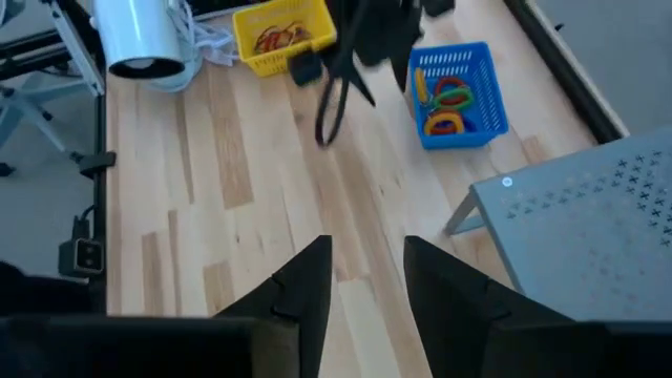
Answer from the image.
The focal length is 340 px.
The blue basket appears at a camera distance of 0.512m.
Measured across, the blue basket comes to 0.115m.
